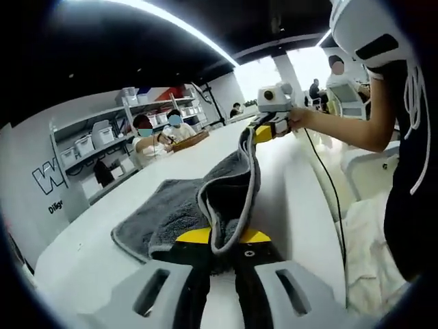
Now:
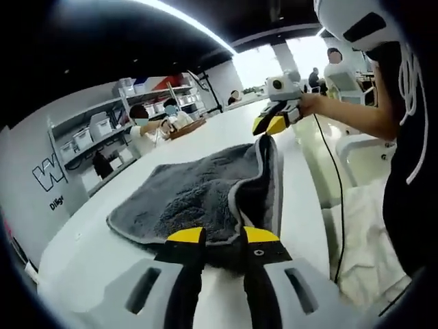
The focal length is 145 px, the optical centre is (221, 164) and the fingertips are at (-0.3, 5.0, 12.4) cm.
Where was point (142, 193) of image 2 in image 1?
[149, 209]
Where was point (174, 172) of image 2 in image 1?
[182, 189]
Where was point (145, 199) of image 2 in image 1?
[153, 216]
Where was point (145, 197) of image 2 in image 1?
[153, 213]
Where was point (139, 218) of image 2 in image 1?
[149, 236]
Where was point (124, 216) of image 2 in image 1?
[131, 233]
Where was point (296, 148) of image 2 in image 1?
[304, 162]
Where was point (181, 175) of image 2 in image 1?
[190, 193]
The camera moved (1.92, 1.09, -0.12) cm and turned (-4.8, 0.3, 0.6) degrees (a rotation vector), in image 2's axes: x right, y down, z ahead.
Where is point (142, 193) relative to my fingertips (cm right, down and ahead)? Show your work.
Same point in image 1: (149, 209)
Lens distortion: too large to triangulate
Estimated depth ≈ 29.9 cm
Right of the camera ≈ -18.8 cm
Down from the camera ≈ 7.0 cm
From the fingertips = (right, down, depth) − fingertips = (-18.8, 7.0, 29.9) − (-0.3, 5.0, 12.4) = (-18.5, 2.0, 17.5) cm
Between the fingers? no
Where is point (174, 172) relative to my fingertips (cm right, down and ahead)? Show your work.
Same point in image 1: (182, 189)
Lens distortion: small
Corrected for the turn = (182, 189) rotated by (4.8, -0.3, -0.6) degrees = (182, 177)
Disparity in x = 182 − 174 = 8 px, too small to triangulate
Estimated depth ≈ 34.0 cm
Right of the camera ≈ -11.6 cm
Down from the camera ≈ 2.0 cm
From the fingertips = (right, down, depth) − fingertips = (-11.6, 2.0, 34.0) − (-0.3, 5.0, 12.4) = (-11.3, -3.0, 21.6) cm
Between the fingers? no
